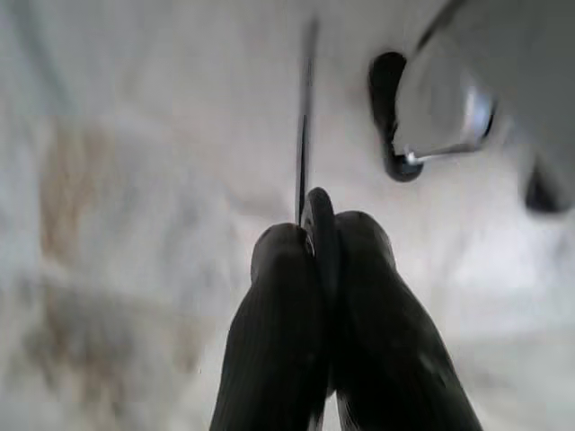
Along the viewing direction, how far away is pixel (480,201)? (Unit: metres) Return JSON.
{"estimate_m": 0.598}
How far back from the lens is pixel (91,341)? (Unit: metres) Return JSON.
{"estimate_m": 0.816}
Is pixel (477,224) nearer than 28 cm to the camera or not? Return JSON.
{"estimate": false}
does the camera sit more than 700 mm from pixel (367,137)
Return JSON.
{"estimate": false}
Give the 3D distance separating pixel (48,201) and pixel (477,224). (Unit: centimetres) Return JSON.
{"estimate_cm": 82.2}
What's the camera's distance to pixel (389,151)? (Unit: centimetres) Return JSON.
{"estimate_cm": 58.6}
